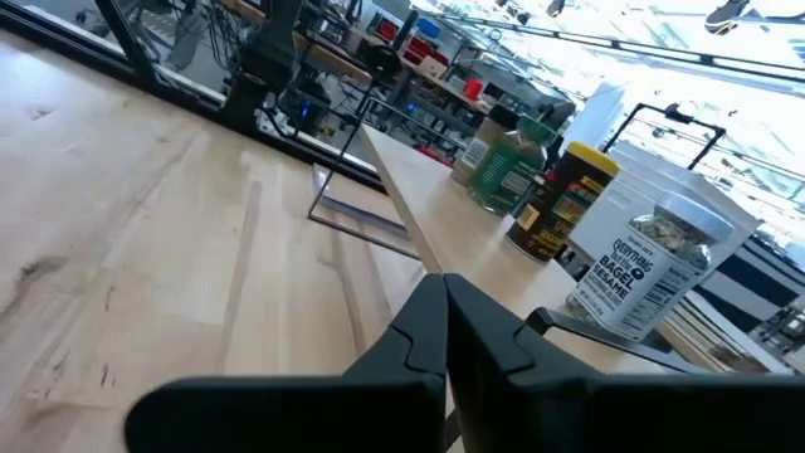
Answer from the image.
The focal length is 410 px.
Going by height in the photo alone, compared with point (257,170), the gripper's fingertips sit lower.
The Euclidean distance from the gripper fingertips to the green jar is 361 millimeters.
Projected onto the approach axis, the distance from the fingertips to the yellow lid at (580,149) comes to 266 millimeters.
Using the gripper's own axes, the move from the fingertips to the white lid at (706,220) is 182 millimeters to the right, 32 millimeters down and 144 millimeters forward.
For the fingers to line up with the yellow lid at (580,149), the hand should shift 148 millimeters to the right.
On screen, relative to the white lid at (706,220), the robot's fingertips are lower.
